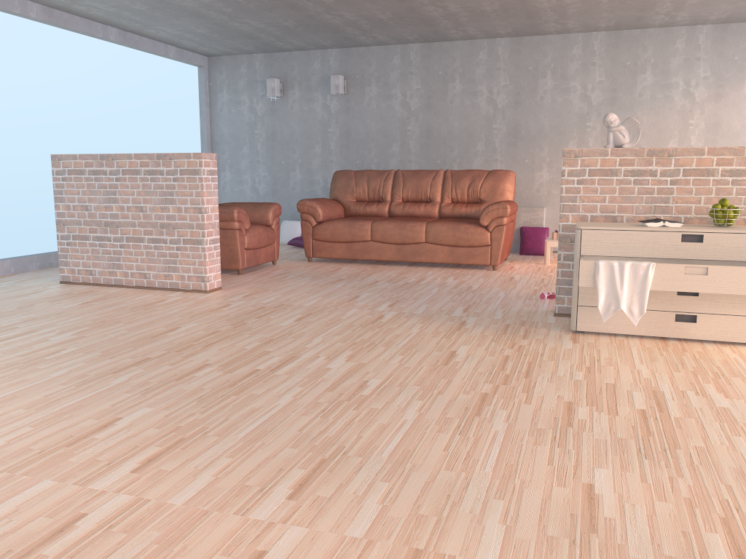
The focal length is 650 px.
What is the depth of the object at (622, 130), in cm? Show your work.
Edges: (604, 125), (640, 125)
Physical size ≈ 22.0 cm
Size in pixels = 640 - 604 = 36 px
Depth = focal length · physical size / size in pixels = 650 · 22.0 / 36 = 397.2 cm
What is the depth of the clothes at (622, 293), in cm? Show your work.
Edges: (636, 261), (636, 326)
Physical size ≈ 33.8 cm
Size in pixels = 326 - 261 = 65 px
Depth = focal length · physical size / size in pixels = 650 · 33.8 / 65 = 338.0 cm
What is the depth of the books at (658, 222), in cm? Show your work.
Edges: (640, 222), (683, 223)
Physical size ≈ 24.0 cm
Size in pixels = √((683 - 640)² + (223 - 222)²) = 43 px
Depth = focal length · physical size / size in pixels = 650 · 24.0 / 43 = 362.8 cm
